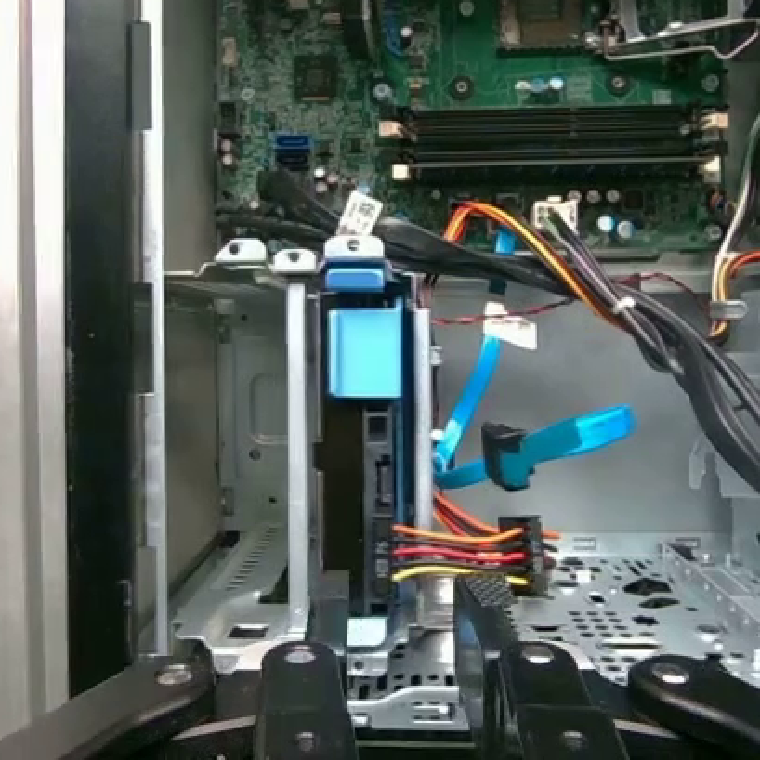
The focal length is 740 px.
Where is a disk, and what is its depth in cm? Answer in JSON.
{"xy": [366, 428], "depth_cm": 22.4}
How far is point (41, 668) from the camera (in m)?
0.39
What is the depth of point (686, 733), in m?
0.10
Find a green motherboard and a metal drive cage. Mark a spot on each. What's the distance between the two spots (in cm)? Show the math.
Green motherboard: pixel (550, 36), depth ~ 35.5 cm
Metal drive cage: pixel (298, 445), depth ~ 22.3 cm
Difference in the image plane ~ 20.8 cm
Depth difference = 35.5 - 22.3 = 13.2 cm
Total distance = sqrt(difference in the image plane**2 + depth difference**2) = sqrt(20.8**2 + 13.2**2) = 24.6 cm
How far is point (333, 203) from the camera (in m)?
0.36
